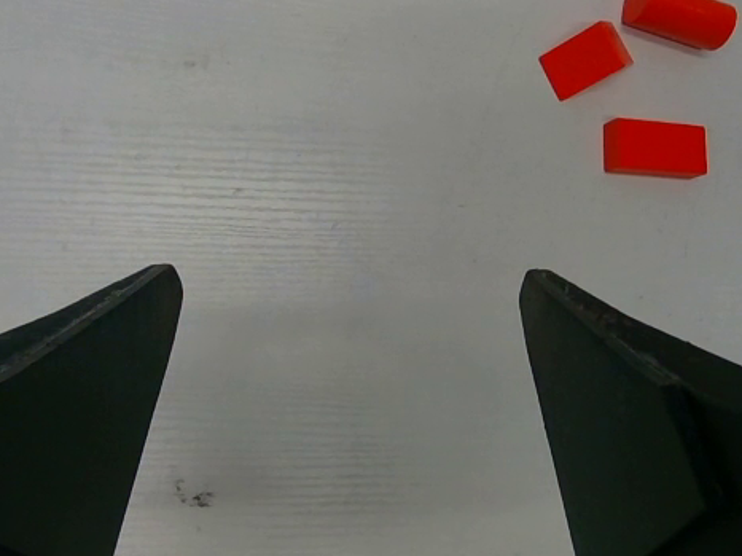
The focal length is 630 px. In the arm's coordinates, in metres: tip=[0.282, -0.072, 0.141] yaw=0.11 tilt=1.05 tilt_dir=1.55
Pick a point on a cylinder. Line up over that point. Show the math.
Cylinder: pixel (679, 13)
Where the gripper would land: (295, 292)
Offset right in the picture ≈ 0.183 m
Offset up in the picture ≈ 0.137 m
Picture right, in the arm's axes = (cos(yaw), sin(yaw)) = (cos(0.11), sin(0.11)) = (0.994, 0.110)
Picture up, in the arm's axes = (-sin(yaw), cos(yaw)) = (-0.110, 0.994)
Move = offset right × picture right + offset up × picture up = 0.183 × (0.994, 0.110) + 0.137 × (-0.110, 0.994) = (0.167, 0.156) m
Goal = tip + move = (0.282, -0.072) + (0.167, 0.156) = (0.449, 0.084) m
Length of the move = √(0.167² + 0.156²) = 0.229 m
Lined up before moving (within 0.02 m)? 0.229 ≥ 0.02, so no
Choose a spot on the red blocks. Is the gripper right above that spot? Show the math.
Red blocks: pixel (655, 147)
Where the gripper would land: (295, 292)
Offset right in the picture ≈ 0.172 m
Offset up in the picture ≈ 0.071 m
Picture right, in the arm's axes = (cos(yaw), sin(yaw)) = (cos(0.11), sin(0.11)) = (0.994, 0.110)
Picture up, in the arm's axes = (-sin(yaw), cos(yaw)) = (-0.110, 0.994)
Move = offset right × picture right + offset up × picture up = 0.172 × (0.994, 0.110) + 0.071 × (-0.110, 0.994) = (0.163, 0.089) m
Goal = tip + move = (0.282, -0.072) + (0.163, 0.089) = (0.445, 0.017) m
Length of the move = √(0.163² + 0.089²) = 0.186 m
Lined up (within 0.02 m)? 0.186 ≥ 0.02, so no
